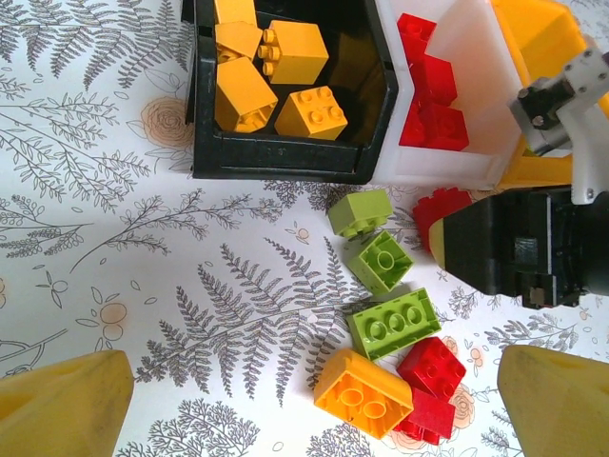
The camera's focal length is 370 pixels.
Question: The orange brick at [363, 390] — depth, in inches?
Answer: Approximately 8.3 inches

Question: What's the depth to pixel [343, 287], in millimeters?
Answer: Approximately 257 millimeters

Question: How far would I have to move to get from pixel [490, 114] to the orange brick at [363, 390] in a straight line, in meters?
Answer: Approximately 0.235 meters

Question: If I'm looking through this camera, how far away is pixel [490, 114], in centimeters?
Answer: Approximately 29.8 centimeters

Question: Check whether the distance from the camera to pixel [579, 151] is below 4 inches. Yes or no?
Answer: No

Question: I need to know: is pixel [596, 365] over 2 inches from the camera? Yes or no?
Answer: Yes

